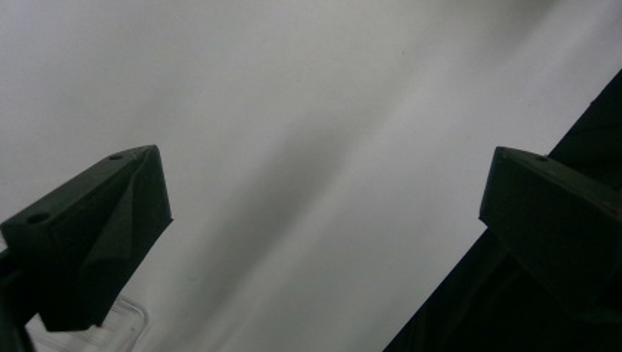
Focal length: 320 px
lens-to-point [191, 110] distance: 142 mm
foreground pick, point [320, 195] vs point [439, 313]: point [320, 195]
depth to point [63, 310]: 56 mm
point [5, 157] distance from viewpoint: 134 mm
farther object (point [280, 88] | point [316, 335]): point [316, 335]
point-to-point distance point [191, 110]–point [316, 335]: 134 mm
